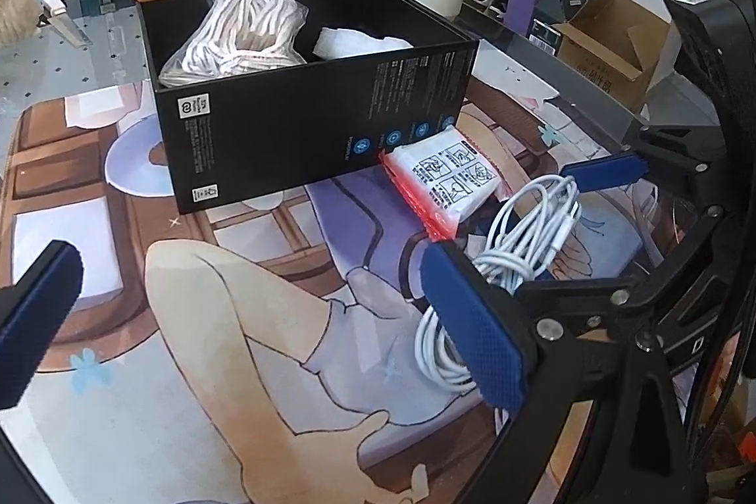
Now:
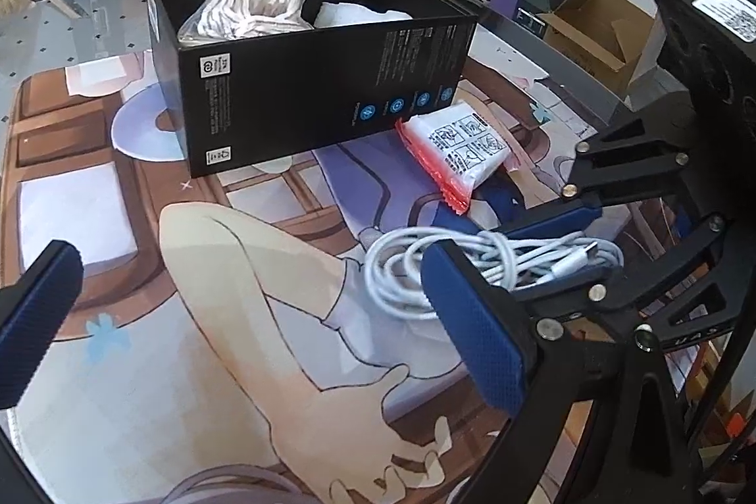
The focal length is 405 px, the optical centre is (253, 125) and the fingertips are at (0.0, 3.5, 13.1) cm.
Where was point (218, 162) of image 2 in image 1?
[205, 199]
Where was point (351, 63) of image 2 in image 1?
[341, 97]
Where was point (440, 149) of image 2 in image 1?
[424, 182]
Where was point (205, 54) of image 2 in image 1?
[183, 95]
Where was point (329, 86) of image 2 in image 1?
[319, 121]
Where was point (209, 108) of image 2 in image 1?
[192, 148]
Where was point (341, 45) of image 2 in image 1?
[330, 79]
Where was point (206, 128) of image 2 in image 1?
[190, 167]
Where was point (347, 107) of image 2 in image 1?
[339, 141]
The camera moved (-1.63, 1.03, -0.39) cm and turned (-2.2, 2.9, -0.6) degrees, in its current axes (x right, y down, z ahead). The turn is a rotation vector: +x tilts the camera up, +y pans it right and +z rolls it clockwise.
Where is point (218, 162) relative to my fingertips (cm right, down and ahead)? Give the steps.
Match in image 1: (205, 199)
Lens distortion: small
Without the rotation = (205, 199) rotated by (2.2, -2.9, 0.6) degrees = (184, 183)
Disparity in x = 184 - 218 = -34 px
Pixels from centre = 184 - 253 = -69 px
Depth = (focal length × move right - pixels from centre × move ahead) / disparity = (405 × (-1.63) - (-69) × (-0.39)) / (-34) = (-660.15 - 26.91) / (-34) = -687.06 / (-34) = 20.2 cm
Right of the camera = (x - centre x) × depth / focal length = (218 - 253) × 20.2 / 405 = -1.7 cm
Down from the camera = (y - centre y) × depth / focal length = (162 - 125) × 20.2 / 405 = 1.8 cm
From the fingertips = (right, down, depth) - fingertips = (-1.7, 1.8, 20.2) - (0.0, 3.5, 13.1) = (-1.7, -1.7, 7.1) cm
Between the fingers? no
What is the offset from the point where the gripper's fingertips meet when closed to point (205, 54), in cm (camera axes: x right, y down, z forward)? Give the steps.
Match in image 1: (183, 95)
Lens distortion: small
Without the rotation = (183, 95) rotated by (2.2, -2.9, 0.6) degrees = (162, 78)
Disparity in x = 162 - 205 = -43 px
Pixels from centre = 162 - 253 = -91 px
Depth = (focal length × move right - pixels from centre × move ahead) / disparity = (405 × (-1.63) - (-91) × (-0.39)) / (-43) = (-660.15 - 35.49) / (-43) = -695.64 / (-43) = 16.2 cm
Right of the camera = (x - centre x) × depth / focal length = (205 - 253) × 16.2 / 405 = -1.9 cm
Down from the camera = (y - centre y) × depth / focal length = (54 - 125) × 16.2 / 405 = -2.8 cm
From the fingertips = (right, down, depth) - fingertips = (-1.9, -2.8, 16.2) - (0.0, 3.5, 13.1) = (-1.9, -6.3, 3.1) cm
Between the fingers? no
